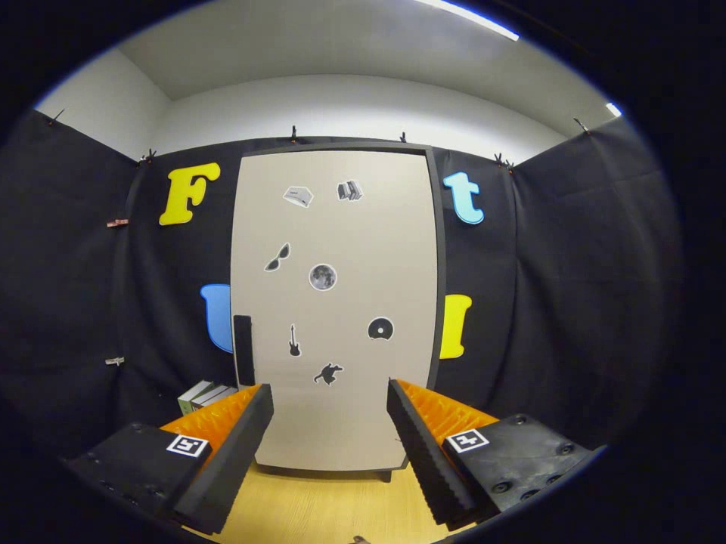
Input: Is the point at (315,221) nearer than 60 cm to the camera or not?
Output: Yes
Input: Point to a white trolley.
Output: Not in view
Input: nearer the camera? the dark vertical handle or the point at (209,191)
Output: The dark vertical handle
Input: Along the viewing direction, how far away is the point at (497,347), in cm?
Output: 97.8 cm
